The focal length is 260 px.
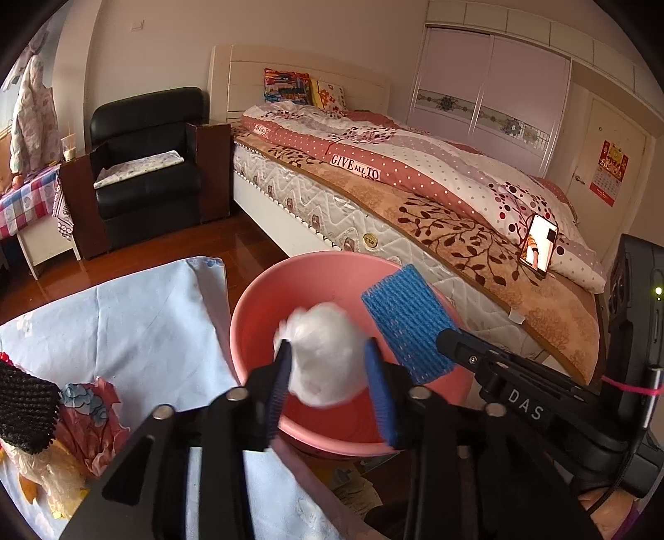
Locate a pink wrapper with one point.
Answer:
[91, 424]

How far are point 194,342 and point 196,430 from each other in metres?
0.172

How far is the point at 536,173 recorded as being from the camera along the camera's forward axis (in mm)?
1701

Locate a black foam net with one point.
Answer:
[24,406]

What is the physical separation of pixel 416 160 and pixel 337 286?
1.462 ft

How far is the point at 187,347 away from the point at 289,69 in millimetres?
2052

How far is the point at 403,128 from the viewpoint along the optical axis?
65.14 inches

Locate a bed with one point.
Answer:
(457, 216)

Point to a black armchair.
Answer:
[145, 167]

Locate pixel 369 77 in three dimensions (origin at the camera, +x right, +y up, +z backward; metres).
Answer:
(0.376, 1.978, -1.870)

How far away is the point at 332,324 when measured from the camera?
14.5 centimetres

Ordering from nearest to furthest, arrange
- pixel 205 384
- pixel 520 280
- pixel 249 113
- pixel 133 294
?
pixel 205 384 → pixel 133 294 → pixel 520 280 → pixel 249 113

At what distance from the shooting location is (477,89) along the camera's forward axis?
69.77 inches

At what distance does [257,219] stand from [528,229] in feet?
3.520

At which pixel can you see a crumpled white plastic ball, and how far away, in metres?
(323,357), 0.138 metres

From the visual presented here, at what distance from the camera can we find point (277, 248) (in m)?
1.228

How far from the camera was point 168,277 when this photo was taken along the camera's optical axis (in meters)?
0.259

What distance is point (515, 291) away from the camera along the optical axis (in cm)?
37.2

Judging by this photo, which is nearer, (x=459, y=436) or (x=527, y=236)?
(x=459, y=436)

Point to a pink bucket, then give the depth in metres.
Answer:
(257, 299), 0.243 metres

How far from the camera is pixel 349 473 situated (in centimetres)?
30.2

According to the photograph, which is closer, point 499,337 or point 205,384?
point 205,384

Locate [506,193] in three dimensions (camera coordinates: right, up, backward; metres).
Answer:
(0.427, 0.214, -0.486)
